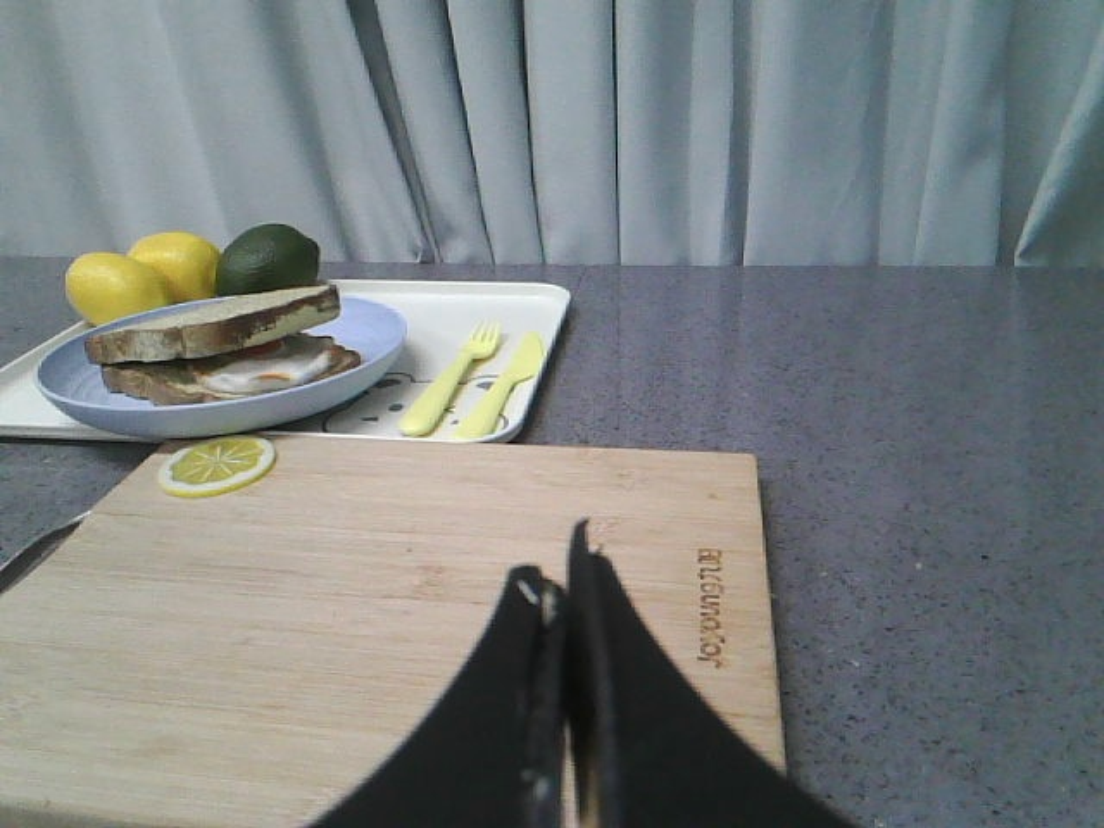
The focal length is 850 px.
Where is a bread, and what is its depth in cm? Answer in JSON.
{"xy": [235, 323], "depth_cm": 47.4}
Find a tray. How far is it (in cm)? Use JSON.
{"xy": [442, 311], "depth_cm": 68.5}
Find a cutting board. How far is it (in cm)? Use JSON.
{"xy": [216, 659], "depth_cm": 32.9}
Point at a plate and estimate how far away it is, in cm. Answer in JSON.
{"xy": [370, 326], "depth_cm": 60.3}
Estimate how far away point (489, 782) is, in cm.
6.7
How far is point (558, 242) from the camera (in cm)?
78.2
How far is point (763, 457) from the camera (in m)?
0.472
